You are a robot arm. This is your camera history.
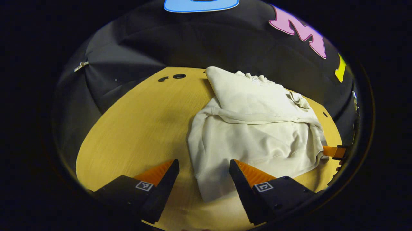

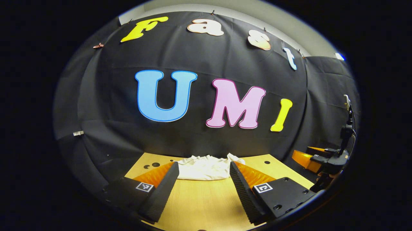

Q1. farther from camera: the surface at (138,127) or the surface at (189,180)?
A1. the surface at (138,127)

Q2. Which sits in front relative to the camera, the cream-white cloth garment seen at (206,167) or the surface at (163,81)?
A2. the surface at (163,81)

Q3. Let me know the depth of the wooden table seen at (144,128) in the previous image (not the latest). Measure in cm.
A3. ~19 cm

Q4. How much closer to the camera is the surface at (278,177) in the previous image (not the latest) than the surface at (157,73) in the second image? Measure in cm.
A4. 33 cm

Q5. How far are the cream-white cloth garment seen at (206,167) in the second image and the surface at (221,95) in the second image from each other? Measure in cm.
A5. ~50 cm

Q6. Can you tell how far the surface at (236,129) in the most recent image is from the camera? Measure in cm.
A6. ~61 cm

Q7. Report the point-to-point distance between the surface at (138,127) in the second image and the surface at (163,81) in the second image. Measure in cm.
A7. ~35 cm

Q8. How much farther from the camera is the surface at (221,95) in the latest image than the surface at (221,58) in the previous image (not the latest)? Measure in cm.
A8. 16 cm

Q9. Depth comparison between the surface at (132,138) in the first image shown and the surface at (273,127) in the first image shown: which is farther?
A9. the surface at (273,127) in the first image shown

